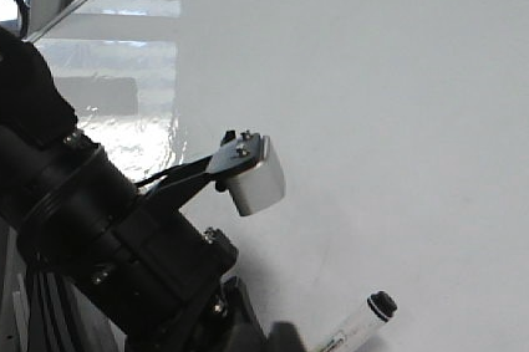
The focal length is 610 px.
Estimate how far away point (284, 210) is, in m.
0.434
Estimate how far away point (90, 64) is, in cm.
72.9
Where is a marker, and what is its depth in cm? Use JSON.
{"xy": [375, 314], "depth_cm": 33.2}
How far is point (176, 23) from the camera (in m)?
0.678
